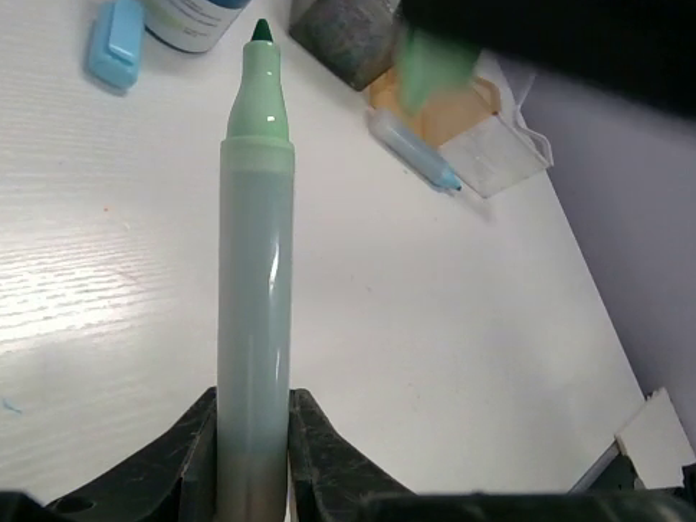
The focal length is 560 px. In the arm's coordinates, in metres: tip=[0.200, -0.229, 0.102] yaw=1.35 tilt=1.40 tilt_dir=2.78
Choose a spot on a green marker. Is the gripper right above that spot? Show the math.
Green marker: pixel (255, 272)
Spot straight below the gripper: (111, 466)
Gap right in the picture ≈ -0.033 m (measured in the arm's xy plane; from this camera angle, the point appears right of the landing spot)
Gap up in the picture ≈ 0.005 m
Picture right, in the arm's axes = (cos(yaw), sin(yaw)) = (cos(1.35), sin(1.35)) = (0.219, 0.976)
Picture up, in the arm's axes = (-sin(yaw), cos(yaw)) = (-0.976, 0.219)
Move = gap right * picture right + gap up * picture up = -0.033 * (0.219, 0.976) + 0.005 * (-0.976, 0.219) = (-0.012, -0.031) m
Target = tip + move = (0.200, -0.229) + (-0.012, -0.031) = (0.188, -0.260) m
Distance to move = sqrt((-0.012)^2 + (-0.031)^2) = 0.033 m
Lined up (within 0.02 m)? 0.033 >= 0.02, so no
